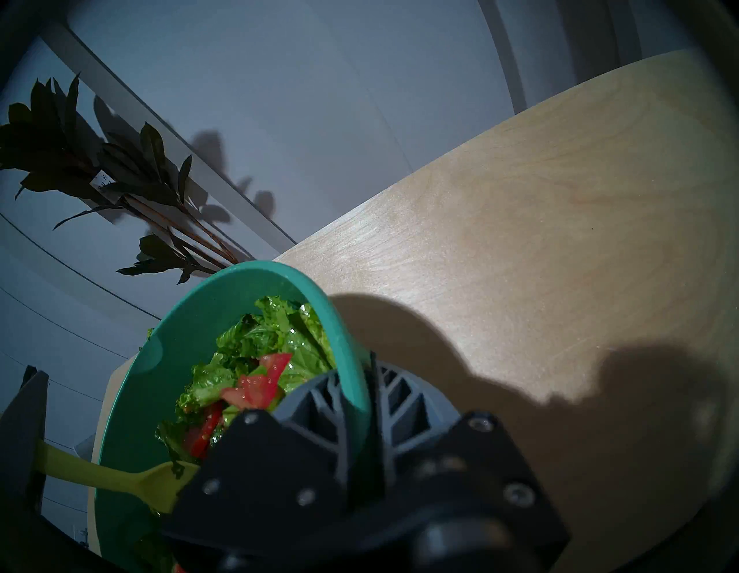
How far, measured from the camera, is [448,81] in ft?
3.310

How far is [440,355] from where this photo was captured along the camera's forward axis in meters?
0.157

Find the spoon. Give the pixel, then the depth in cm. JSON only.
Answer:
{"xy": [120, 478], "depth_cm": 11.9}

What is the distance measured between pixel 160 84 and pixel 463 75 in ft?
4.063

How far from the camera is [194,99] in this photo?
1032 mm

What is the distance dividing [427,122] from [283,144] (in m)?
0.655

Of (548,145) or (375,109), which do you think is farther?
(375,109)

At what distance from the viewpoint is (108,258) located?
149.5 cm

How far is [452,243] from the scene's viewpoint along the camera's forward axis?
19.2cm

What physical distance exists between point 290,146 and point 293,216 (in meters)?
0.397

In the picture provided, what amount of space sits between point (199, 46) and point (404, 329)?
137.0 cm

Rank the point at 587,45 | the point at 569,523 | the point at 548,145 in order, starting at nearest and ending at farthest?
the point at 569,523, the point at 548,145, the point at 587,45

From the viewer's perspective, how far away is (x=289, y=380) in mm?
140

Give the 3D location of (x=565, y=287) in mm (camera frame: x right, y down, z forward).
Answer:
(105, 0, 138)

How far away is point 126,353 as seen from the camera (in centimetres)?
200.8

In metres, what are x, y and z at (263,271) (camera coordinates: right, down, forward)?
(-0.055, -0.009, 0.148)

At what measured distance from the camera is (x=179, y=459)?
159 millimetres

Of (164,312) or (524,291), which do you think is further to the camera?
(164,312)
